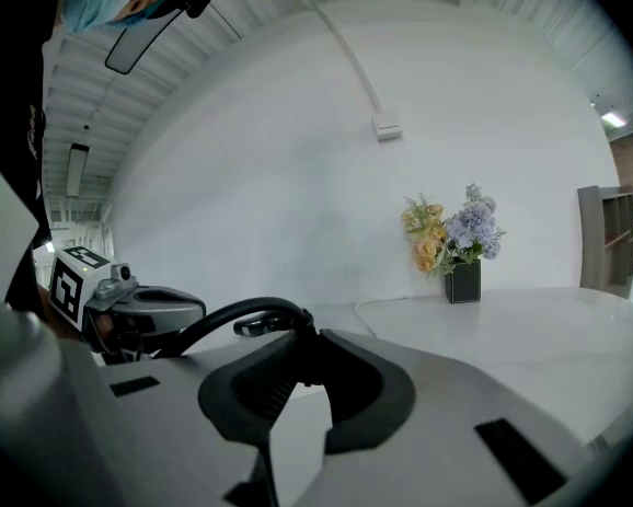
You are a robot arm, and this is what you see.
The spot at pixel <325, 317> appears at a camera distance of 523 mm.
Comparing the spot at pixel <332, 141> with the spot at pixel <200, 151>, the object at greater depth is the spot at pixel <200, 151>.
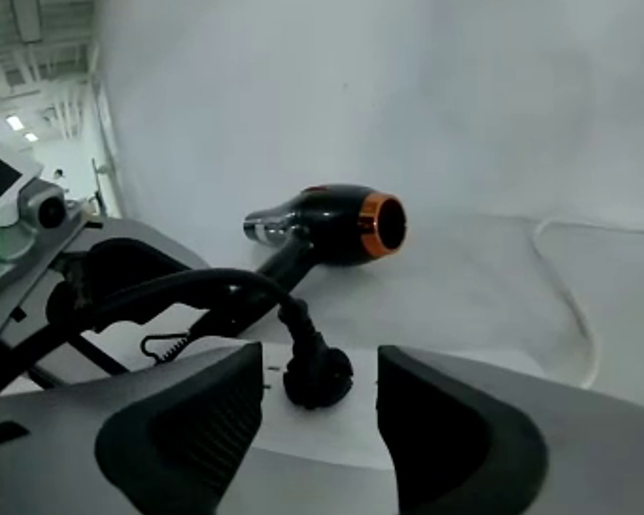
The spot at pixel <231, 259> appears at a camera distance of 456 mm.
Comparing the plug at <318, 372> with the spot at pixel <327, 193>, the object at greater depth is the spot at pixel <327, 193>.
